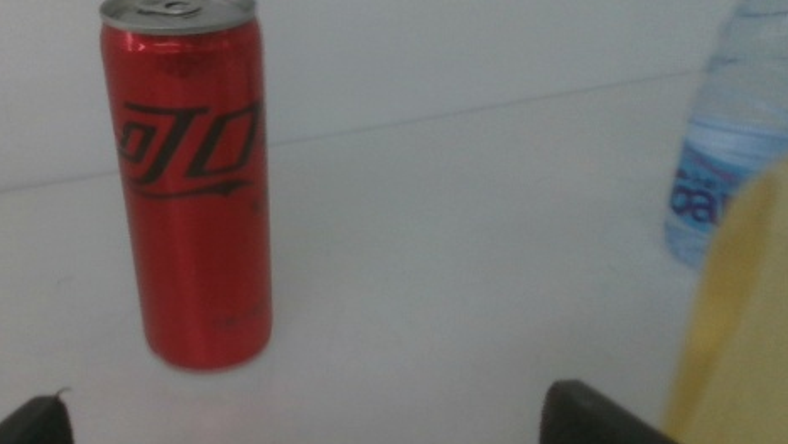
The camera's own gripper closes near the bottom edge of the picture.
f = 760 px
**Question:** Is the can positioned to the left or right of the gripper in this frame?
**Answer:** Left, I think.

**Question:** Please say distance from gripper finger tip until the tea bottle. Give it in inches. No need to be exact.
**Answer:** Roughly 5 inches.

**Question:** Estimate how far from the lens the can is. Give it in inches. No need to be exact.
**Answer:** Roughly 10 inches.

